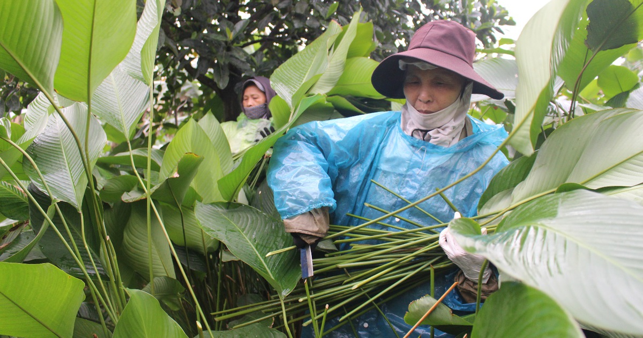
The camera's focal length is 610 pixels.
Prompt: How far away does the wide-brimmed hat at (437,53) sit from the point where this was shot?
Response: Roughly 148 cm.

Prompt: How much deeper does the hat brim at (396,75) sit in the image than the gray work glove at (463,256)?
Response: Approximately 45 cm.

Prompt: What depth does the camera see the woman's neck scarf at (438,121) at?
Response: I'd estimate 153 cm.

Prompt: what is distance of pixel (315,185) to the camera
Response: Somewhere near 140 cm.

Prompt: Depth estimate for pixel (251,4), please.
Response: Approximately 215 cm.

